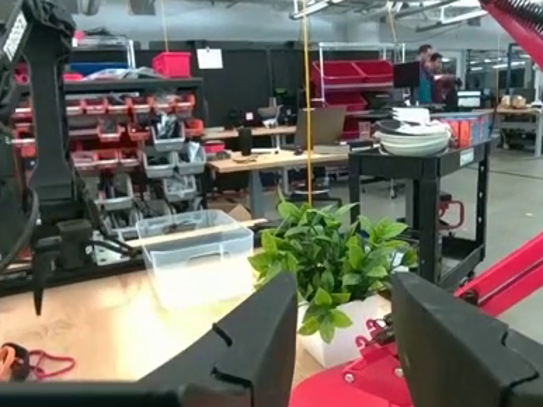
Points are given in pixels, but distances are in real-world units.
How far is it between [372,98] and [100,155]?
3200mm

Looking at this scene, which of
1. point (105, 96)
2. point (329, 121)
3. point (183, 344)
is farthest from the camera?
point (329, 121)

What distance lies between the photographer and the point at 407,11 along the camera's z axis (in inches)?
195.15

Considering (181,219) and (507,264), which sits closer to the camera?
(507,264)

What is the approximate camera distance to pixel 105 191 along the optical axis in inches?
86.96

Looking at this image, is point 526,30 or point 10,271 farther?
point 10,271

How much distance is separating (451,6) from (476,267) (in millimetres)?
3730

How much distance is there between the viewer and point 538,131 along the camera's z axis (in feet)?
15.867

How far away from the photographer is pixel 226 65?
14.851 ft

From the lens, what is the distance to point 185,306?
579 mm

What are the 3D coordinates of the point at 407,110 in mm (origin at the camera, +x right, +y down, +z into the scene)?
(651, -445, 2144)

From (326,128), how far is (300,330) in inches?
96.59

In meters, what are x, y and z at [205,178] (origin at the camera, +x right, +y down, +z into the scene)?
(-0.326, -0.122, 2.305)

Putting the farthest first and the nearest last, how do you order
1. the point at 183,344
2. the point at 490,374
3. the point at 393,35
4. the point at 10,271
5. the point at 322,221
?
1. the point at 393,35
2. the point at 10,271
3. the point at 183,344
4. the point at 322,221
5. the point at 490,374

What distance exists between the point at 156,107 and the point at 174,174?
13.04 inches

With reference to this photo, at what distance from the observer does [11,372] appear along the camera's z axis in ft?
1.505

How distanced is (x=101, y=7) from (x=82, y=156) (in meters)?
3.261

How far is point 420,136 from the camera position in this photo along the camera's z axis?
6.265 feet

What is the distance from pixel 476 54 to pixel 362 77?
1443mm

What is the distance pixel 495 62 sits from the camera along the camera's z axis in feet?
16.146

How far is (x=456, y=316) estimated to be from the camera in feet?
0.256

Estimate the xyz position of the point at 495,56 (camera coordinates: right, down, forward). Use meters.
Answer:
(2.510, -1.639, 4.946)
